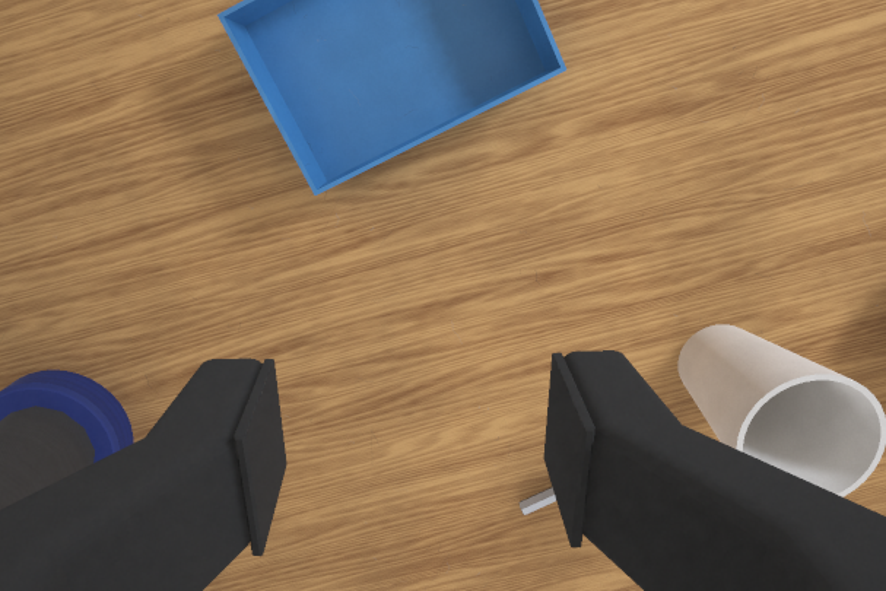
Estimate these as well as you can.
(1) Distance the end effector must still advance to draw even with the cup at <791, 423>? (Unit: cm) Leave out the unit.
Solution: 19.3
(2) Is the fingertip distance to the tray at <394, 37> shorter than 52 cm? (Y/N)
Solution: Y
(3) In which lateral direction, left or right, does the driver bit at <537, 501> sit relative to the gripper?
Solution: right
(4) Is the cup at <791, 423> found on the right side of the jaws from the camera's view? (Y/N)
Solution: Y
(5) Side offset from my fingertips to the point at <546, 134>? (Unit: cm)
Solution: right by 7.8
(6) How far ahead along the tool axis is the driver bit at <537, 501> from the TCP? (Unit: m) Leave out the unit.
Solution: 0.221
